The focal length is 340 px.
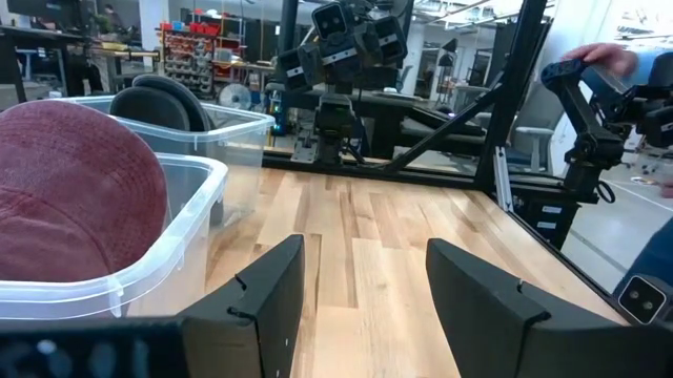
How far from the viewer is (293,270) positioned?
0.084 m

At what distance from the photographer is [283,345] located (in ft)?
0.255

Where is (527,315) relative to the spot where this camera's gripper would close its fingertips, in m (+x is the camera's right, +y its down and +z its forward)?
(0.024, 0.003, -0.048)

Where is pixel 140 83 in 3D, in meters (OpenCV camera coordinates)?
(-0.247, -0.136, 0.419)

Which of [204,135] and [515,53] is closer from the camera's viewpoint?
[204,135]

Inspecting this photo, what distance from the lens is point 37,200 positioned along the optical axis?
21.3cm

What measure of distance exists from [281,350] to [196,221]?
148mm

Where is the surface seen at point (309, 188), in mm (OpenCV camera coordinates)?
(-60, -8, 689)

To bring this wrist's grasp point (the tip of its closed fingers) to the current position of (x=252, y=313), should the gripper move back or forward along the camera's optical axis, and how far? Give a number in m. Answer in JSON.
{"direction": "back", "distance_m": 0.050}

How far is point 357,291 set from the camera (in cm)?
41.6

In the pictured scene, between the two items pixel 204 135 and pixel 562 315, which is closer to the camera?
pixel 562 315

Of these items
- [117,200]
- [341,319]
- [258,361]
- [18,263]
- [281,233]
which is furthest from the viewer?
[281,233]

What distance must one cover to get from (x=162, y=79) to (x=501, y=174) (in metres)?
0.671

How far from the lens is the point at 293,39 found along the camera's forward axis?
1143mm

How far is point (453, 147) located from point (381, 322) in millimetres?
579

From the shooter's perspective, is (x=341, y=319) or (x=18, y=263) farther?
(x=341, y=319)

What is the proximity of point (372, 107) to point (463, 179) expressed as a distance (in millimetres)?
382

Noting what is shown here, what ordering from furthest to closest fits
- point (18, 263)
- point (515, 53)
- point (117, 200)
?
point (515, 53) → point (117, 200) → point (18, 263)

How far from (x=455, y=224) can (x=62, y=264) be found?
57.8cm

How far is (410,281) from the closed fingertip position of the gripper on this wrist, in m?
0.363

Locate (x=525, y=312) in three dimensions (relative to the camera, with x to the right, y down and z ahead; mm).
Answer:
(34, 22, 62)

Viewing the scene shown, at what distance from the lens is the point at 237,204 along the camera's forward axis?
0.520 metres

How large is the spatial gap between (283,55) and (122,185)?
1.121ft

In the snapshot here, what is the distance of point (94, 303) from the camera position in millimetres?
138

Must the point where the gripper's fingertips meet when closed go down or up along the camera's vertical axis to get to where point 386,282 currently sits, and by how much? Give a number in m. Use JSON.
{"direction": "down", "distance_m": 0.098}

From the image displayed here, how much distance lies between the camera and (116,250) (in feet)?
0.800

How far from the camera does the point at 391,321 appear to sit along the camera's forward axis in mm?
377
